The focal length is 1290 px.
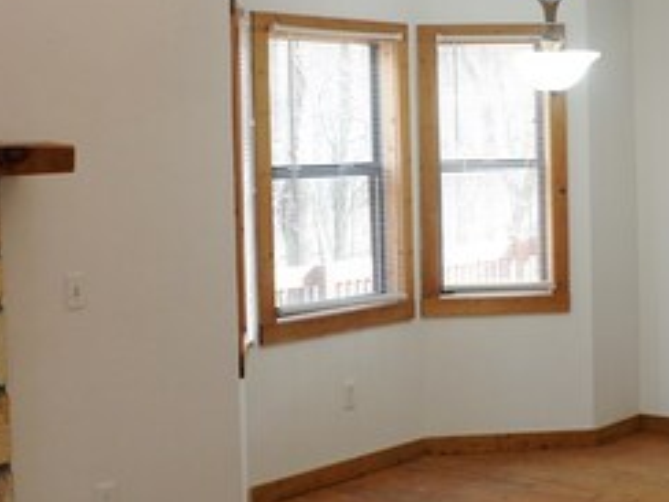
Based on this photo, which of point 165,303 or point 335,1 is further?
point 335,1

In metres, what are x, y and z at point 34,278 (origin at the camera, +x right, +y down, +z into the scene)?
(-0.93, 0.08, 4.03)

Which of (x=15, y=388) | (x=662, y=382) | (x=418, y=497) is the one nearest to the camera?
(x=15, y=388)

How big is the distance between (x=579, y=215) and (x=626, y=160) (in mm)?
496

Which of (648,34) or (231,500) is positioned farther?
(648,34)

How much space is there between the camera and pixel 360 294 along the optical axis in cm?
604

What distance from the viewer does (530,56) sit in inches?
200

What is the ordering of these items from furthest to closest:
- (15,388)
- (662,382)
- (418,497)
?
(662,382) → (418,497) → (15,388)

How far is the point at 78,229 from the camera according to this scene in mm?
4148

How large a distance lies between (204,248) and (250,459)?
50.6 inches

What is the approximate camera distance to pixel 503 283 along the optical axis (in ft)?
20.9

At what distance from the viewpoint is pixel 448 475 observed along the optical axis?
5.93 meters

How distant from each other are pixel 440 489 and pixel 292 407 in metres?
0.74

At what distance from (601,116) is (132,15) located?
2899 millimetres

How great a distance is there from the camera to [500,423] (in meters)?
6.35

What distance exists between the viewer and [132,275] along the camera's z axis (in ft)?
14.2

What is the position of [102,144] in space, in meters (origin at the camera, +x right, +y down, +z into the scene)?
(-0.75, -0.35, 4.20)

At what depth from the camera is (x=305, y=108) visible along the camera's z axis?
18.8 ft

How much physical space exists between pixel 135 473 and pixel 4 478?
21.6 inches

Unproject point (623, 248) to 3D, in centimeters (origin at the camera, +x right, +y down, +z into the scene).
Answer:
(147, -2, 653)

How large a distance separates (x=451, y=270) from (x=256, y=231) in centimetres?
125

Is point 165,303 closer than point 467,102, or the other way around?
point 165,303

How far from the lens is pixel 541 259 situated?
6387 mm
